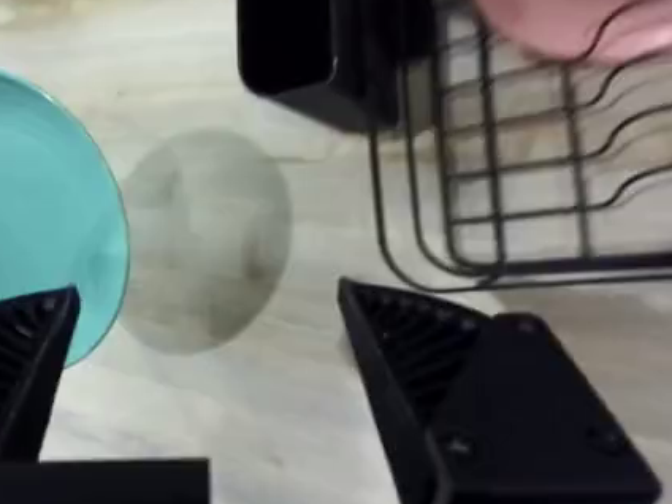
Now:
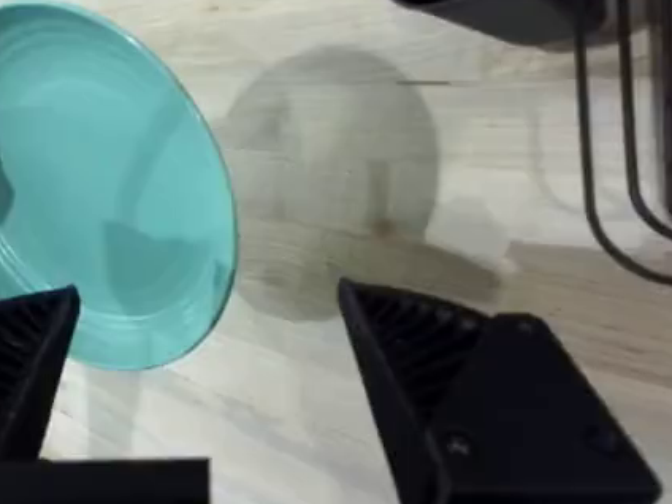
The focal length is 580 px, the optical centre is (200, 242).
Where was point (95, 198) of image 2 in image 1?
[13, 231]
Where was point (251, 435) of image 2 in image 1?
hidden
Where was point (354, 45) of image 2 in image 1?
[232, 127]
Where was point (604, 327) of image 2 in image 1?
hidden
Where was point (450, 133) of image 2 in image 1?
[303, 198]
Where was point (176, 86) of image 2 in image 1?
[87, 139]
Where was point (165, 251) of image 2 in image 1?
[71, 274]
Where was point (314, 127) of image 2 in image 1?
[200, 191]
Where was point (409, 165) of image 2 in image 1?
[273, 223]
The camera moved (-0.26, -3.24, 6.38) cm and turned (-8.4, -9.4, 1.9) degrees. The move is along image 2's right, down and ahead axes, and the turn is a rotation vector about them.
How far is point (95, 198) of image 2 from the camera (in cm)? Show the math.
Match in image 1: (13, 231)
Lens distortion: small
Without the rotation = (13, 231) rotated by (8.4, 9.4, -1.9) degrees = (110, 152)
Disparity in y = 152 - 198 = -46 px
Pixels from centre = 152 - 242 = -90 px
Depth = (focal length * move down - pixels from centre * move ahead) / disparity = (580 * (-3.24) - (-90) * 6.38) / (-46) = (-1879.2 - (-574.2)) / (-46) = -1305 / (-46) = 28.4 cm
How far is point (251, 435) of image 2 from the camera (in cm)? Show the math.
Match in image 1: hidden, so can't triangulate
Estimated depth ≈ 42.5 cm
